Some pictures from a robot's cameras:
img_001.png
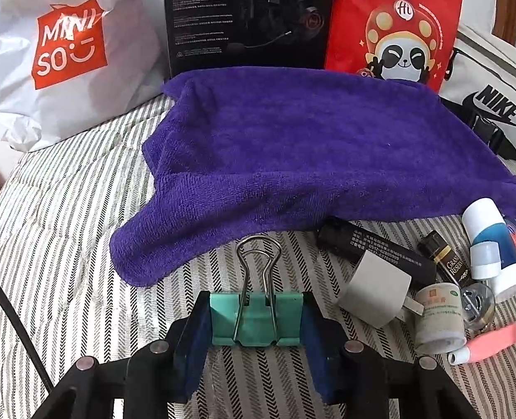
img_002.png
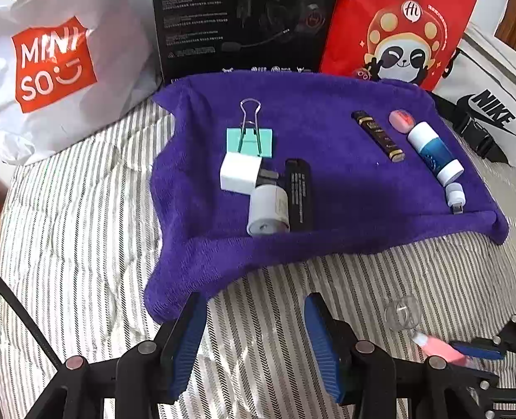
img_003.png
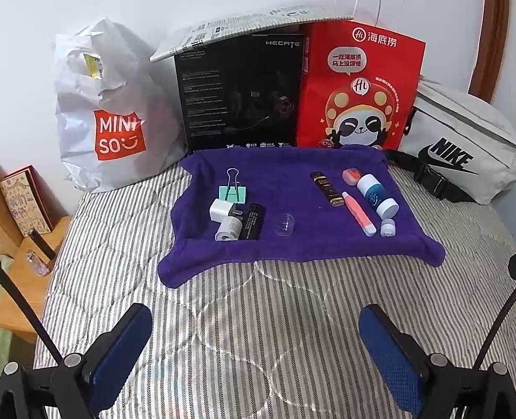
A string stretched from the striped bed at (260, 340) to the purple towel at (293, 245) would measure 4.6 in.
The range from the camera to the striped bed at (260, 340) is 9.8 in.
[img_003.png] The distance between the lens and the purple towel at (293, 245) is 11.8 in.
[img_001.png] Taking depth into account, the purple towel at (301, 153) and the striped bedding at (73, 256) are 7.4 in apart.
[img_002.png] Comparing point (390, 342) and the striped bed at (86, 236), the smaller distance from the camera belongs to point (390, 342).
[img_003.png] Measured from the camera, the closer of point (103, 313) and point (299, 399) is point (299, 399).
